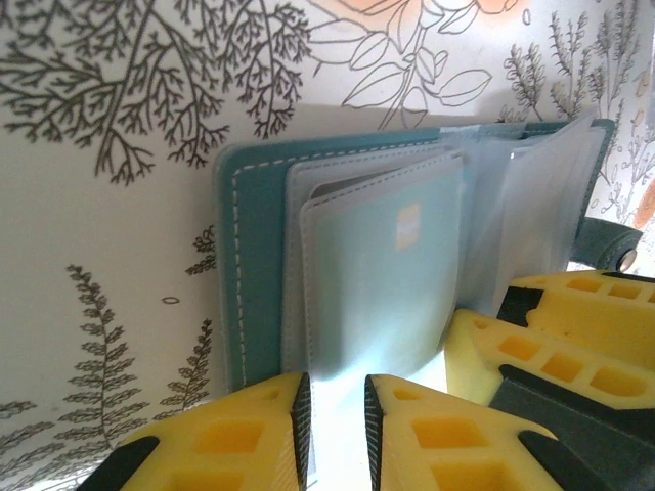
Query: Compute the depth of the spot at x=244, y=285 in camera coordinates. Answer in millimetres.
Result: 79 millimetres
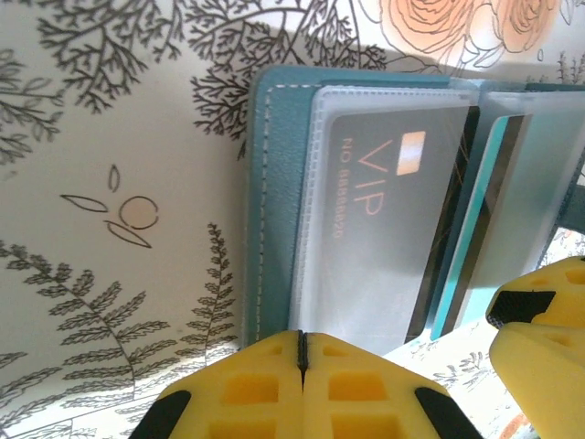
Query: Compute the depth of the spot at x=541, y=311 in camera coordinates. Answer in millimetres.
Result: 116 millimetres
